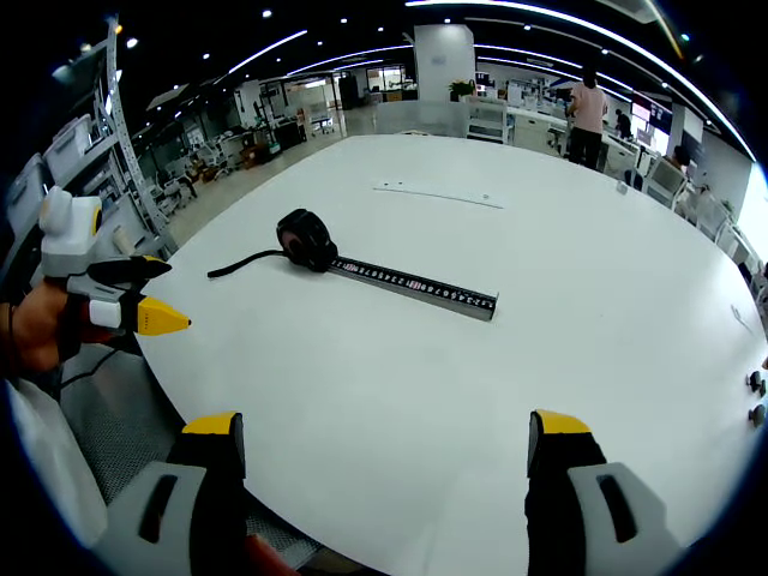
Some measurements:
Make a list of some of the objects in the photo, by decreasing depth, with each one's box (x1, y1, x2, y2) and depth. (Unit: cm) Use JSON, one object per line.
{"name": "white desk", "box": [508, 106, 568, 131], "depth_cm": 238.7}
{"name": "office chair", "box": [374, 101, 468, 138], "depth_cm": 97.2}
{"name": "black tape measure", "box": [208, 209, 497, 320], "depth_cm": 33.2}
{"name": "white desk", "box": [140, 136, 767, 576], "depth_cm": 21.3}

